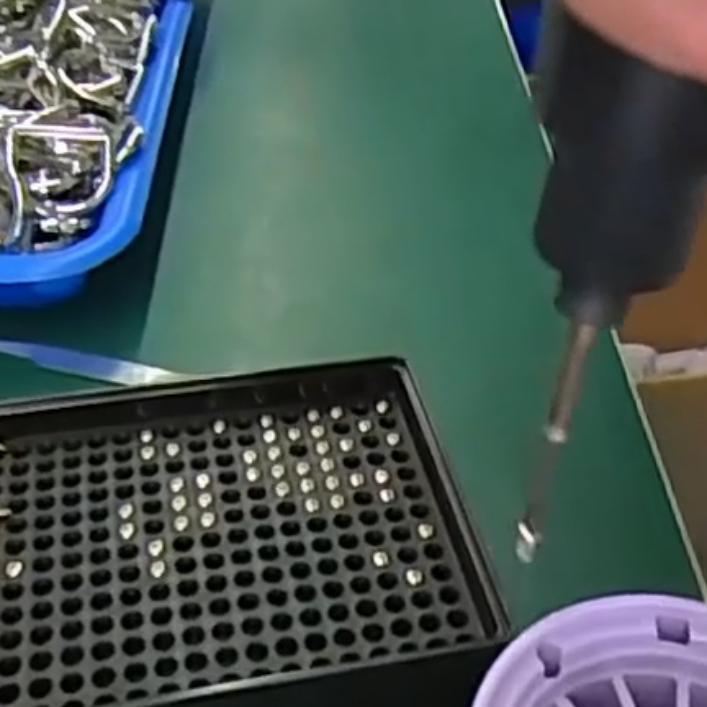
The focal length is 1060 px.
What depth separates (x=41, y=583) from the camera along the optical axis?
0.225 metres

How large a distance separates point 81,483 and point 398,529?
74 mm

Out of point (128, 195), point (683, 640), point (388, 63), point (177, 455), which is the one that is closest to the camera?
point (683, 640)

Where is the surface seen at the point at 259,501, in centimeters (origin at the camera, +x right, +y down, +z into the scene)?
(-2.1, 3.3, 24.5)

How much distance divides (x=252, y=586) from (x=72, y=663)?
38mm

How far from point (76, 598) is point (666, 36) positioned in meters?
0.166

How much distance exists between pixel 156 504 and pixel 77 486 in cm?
2.0

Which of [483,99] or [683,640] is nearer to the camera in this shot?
[683,640]

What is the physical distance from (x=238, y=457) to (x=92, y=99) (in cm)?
16.8

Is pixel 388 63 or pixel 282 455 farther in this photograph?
pixel 388 63

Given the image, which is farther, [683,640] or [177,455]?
[177,455]

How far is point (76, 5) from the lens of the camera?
395 millimetres

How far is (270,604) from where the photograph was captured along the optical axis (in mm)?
223

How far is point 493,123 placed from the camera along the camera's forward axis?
88.3 cm

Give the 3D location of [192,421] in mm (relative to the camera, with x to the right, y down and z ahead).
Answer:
(-40, 17, 264)

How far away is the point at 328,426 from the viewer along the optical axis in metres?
0.265

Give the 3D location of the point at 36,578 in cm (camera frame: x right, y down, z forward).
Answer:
(-6.7, 4.7, 22.6)

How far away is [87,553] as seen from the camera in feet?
0.760

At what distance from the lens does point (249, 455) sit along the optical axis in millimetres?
256

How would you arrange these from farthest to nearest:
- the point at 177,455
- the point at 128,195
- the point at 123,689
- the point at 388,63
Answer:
the point at 388,63
the point at 128,195
the point at 177,455
the point at 123,689

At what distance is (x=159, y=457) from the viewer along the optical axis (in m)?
0.254

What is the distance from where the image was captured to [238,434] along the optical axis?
0.858 ft

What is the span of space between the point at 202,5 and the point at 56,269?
0.666 ft
